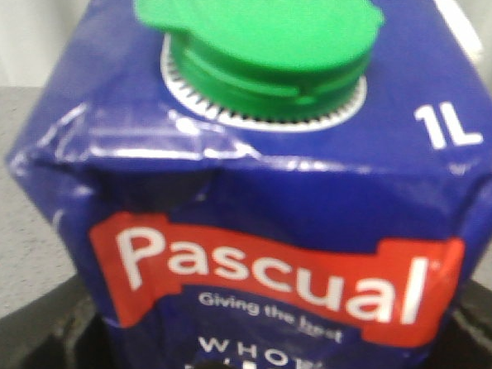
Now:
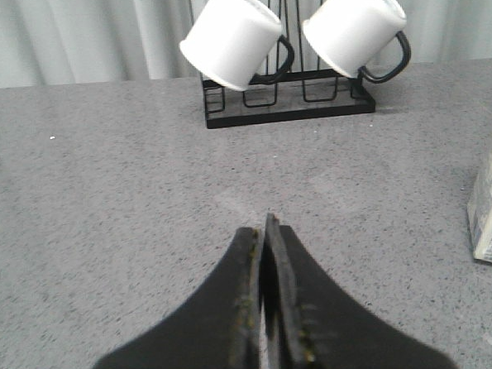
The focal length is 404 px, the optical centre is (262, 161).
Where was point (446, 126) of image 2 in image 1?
out of view
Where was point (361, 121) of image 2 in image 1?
hidden
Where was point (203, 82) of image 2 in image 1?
hidden
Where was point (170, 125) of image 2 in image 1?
hidden
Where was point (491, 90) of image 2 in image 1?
out of view
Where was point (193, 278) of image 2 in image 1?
out of view
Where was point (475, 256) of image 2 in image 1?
out of view
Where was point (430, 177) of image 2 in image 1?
hidden
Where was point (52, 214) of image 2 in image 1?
out of view
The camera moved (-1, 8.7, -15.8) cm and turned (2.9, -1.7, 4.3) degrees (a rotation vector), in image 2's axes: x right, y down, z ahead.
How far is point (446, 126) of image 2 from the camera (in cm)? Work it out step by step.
Same point in image 1: out of view, so can't triangulate
Estimated depth ≈ 50.4 cm
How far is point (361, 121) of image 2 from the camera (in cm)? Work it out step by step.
Same point in image 1: hidden, so can't triangulate
Estimated depth ≈ 52.3 cm
